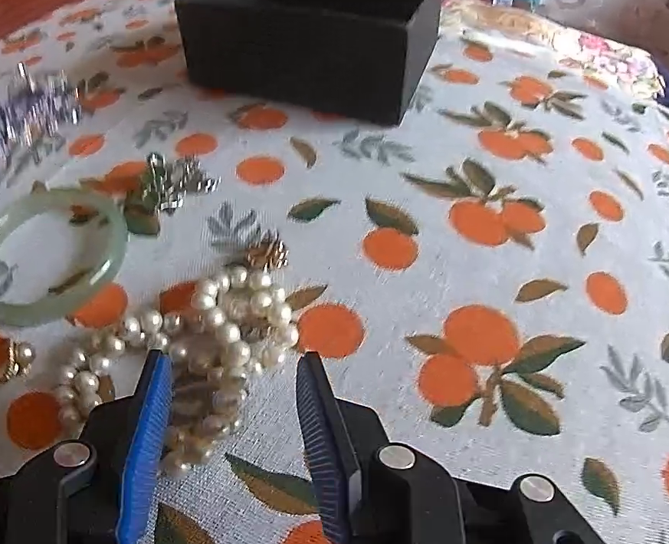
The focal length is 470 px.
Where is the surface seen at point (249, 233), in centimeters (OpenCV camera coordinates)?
(-3.3, -1.5, 18.2)

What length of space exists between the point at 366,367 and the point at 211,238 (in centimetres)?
7.9

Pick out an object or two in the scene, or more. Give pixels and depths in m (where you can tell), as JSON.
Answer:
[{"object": "bed", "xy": [503, 161], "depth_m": 0.222}, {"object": "pale green bangle", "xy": [49, 255]}, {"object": "shiny silver chain", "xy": [5, 132]}]

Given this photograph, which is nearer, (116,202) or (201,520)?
(201,520)

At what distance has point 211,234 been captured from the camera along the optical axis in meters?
0.180

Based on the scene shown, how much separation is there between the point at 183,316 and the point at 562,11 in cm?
214.5

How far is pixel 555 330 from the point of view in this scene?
0.524ft

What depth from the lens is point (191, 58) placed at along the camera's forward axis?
0.788 feet

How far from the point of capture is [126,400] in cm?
9.1

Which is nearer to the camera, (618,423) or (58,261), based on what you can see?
(618,423)

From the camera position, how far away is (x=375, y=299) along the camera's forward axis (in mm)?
165

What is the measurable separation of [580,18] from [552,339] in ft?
6.843

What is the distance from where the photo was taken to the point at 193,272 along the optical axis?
0.168m

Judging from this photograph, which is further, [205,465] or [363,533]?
[205,465]

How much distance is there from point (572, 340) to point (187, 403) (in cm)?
13.4

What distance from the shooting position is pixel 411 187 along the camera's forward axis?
204mm

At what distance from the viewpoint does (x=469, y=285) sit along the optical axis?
171mm

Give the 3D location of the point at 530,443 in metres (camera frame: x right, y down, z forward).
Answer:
(0.064, 0.053, 0.133)
